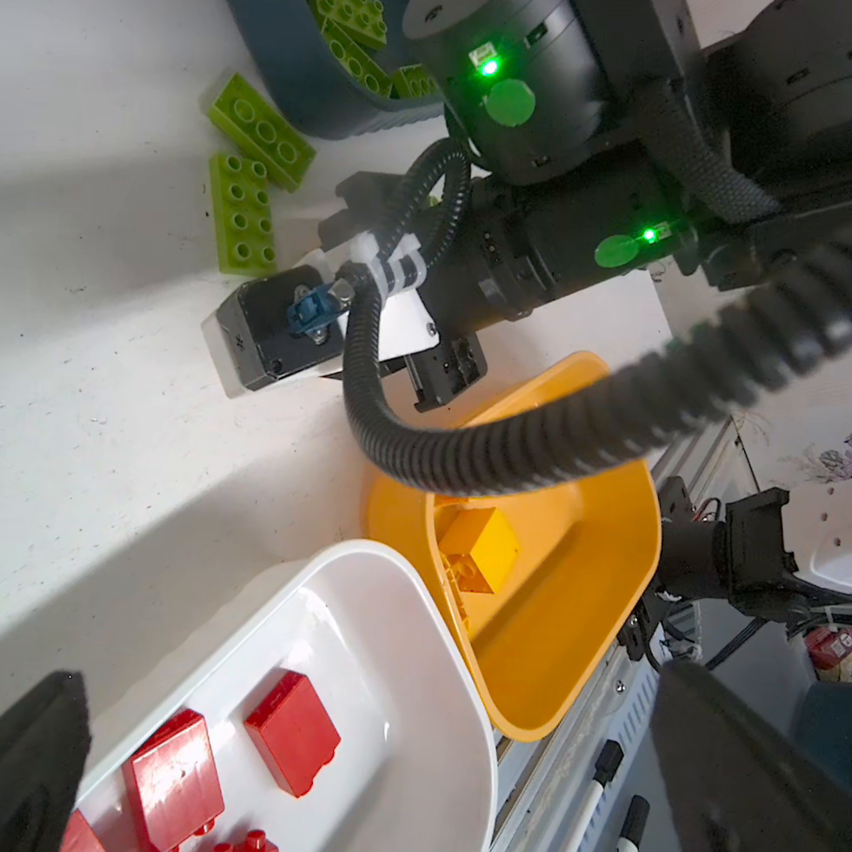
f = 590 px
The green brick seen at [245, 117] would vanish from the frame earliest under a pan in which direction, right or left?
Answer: right
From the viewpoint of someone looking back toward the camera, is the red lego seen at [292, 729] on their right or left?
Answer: right
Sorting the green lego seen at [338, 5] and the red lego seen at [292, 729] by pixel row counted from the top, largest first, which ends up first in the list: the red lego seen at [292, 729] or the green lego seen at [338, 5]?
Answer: the red lego
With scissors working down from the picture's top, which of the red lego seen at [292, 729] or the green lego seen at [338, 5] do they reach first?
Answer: the green lego
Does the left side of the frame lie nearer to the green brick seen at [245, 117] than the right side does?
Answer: yes
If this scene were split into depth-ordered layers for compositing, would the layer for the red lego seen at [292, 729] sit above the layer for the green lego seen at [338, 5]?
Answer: yes
